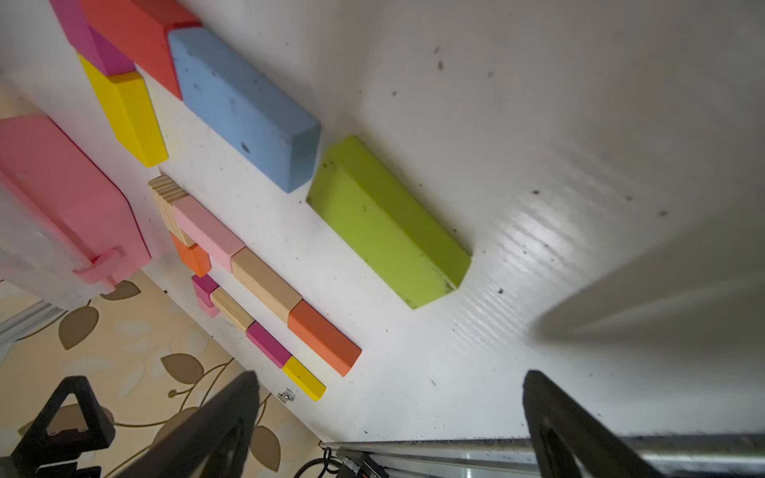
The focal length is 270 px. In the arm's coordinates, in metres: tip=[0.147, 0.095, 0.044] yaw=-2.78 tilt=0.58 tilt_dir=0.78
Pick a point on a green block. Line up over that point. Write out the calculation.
Green block: at (365, 204)
Going straight down, the gripper lands at: (435, 302)
Error right in the image ~ -0.025 m
Error up in the image ~ 0.049 m
Image right, in the arm's axes = (cos(yaw), sin(yaw)) = (cos(-2.78), sin(-2.78)) = (-0.935, -0.354)
Image up, in the arm's axes = (-sin(yaw), cos(yaw)) = (0.354, -0.935)
Move = error right * image right + error up * image up = -0.025 * (-0.935, -0.354) + 0.049 * (0.354, -0.935) = (0.041, -0.037) m
Target = tip + move = (0.147, 0.095) + (0.041, -0.037) = (0.188, 0.058) m
Length of the move = sqrt(0.041**2 + (-0.037)**2) = 0.055 m
Lined up before the move (within 0.02 m)? 0.055 >= 0.02, so no
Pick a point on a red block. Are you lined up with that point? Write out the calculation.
Red block: at (134, 24)
Going straight down, the gripper lands at: (435, 302)
Error right in the image ~ -0.132 m
Error up in the image ~ 0.092 m
Image right, in the arm's axes = (cos(yaw), sin(yaw)) = (cos(-2.78), sin(-2.78)) = (-0.935, -0.354)
Image up, in the arm's axes = (-sin(yaw), cos(yaw)) = (0.354, -0.935)
Move = error right * image right + error up * image up = -0.132 * (-0.935, -0.354) + 0.092 * (0.354, -0.935) = (0.156, -0.039) m
Target = tip + move = (0.147, 0.095) + (0.156, -0.039) = (0.303, 0.056) m
Length of the move = sqrt(0.156**2 + (-0.039)**2) = 0.161 m
Lined up (within 0.02 m)? 0.161 >= 0.02, so no
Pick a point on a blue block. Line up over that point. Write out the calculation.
Blue block: at (232, 96)
Going straight down, the gripper lands at: (435, 302)
Error right in the image ~ -0.081 m
Error up in the image ~ 0.073 m
Image right, in the arm's axes = (cos(yaw), sin(yaw)) = (cos(-2.78), sin(-2.78)) = (-0.935, -0.354)
Image up, in the arm's axes = (-sin(yaw), cos(yaw)) = (0.354, -0.935)
Move = error right * image right + error up * image up = -0.081 * (-0.935, -0.354) + 0.073 * (0.354, -0.935) = (0.102, -0.040) m
Target = tip + move = (0.147, 0.095) + (0.102, -0.040) = (0.249, 0.055) m
Length of the move = sqrt(0.102**2 + (-0.040)**2) = 0.110 m
Lined up before the move (within 0.02 m)? 0.110 >= 0.02, so no
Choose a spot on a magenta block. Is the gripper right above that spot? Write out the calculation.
Magenta block: at (91, 45)
Going straight down, the gripper lands at: (435, 302)
Error right in the image ~ -0.188 m
Error up in the image ~ 0.082 m
Image right, in the arm's axes = (cos(yaw), sin(yaw)) = (cos(-2.78), sin(-2.78)) = (-0.935, -0.354)
Image up, in the arm's axes = (-sin(yaw), cos(yaw)) = (0.354, -0.935)
Move = error right * image right + error up * image up = -0.188 * (-0.935, -0.354) + 0.082 * (0.354, -0.935) = (0.205, -0.010) m
Target = tip + move = (0.147, 0.095) + (0.205, -0.010) = (0.352, 0.085) m
Length of the move = sqrt(0.205**2 + (-0.010)**2) = 0.205 m
Lined up (within 0.02 m)? 0.205 >= 0.02, so no
